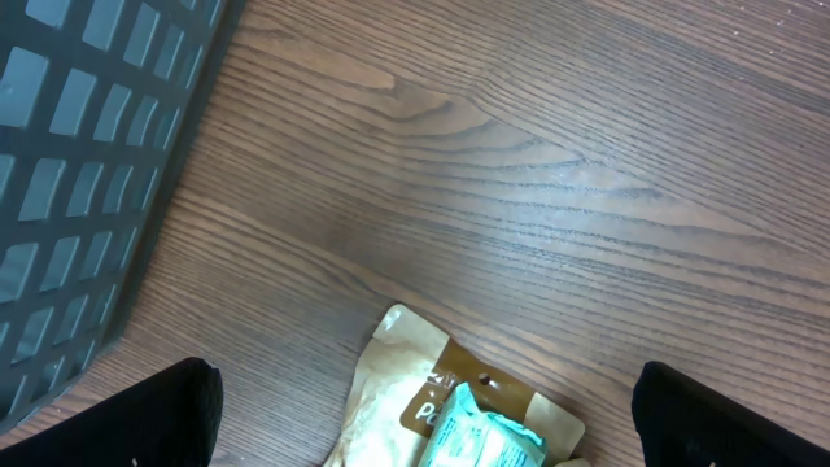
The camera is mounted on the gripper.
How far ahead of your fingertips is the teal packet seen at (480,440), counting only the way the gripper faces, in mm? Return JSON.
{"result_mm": 99}
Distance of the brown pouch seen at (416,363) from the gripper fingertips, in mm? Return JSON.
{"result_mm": 175}
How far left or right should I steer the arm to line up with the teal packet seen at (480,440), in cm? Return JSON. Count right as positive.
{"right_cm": 3.7}
